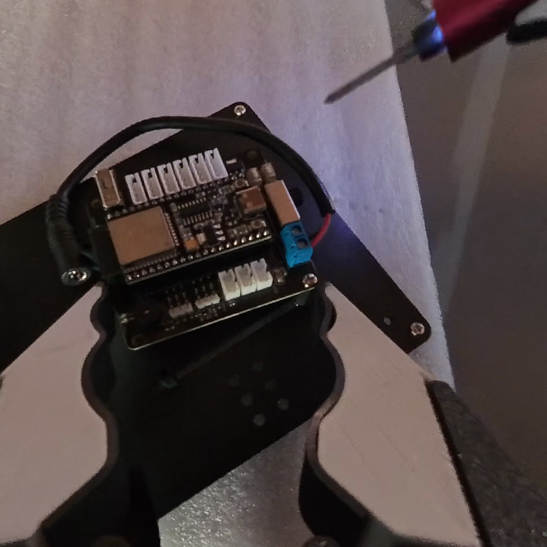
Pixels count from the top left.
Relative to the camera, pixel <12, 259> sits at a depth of 15.3 centimetres.
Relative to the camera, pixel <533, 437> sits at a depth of 15.7 centimetres.
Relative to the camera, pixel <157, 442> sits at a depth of 13.1 centimetres.
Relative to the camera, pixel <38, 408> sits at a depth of 7.4 centimetres.
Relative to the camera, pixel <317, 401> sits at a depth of 14.3 centimetres.
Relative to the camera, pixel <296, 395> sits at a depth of 14.3 centimetres.
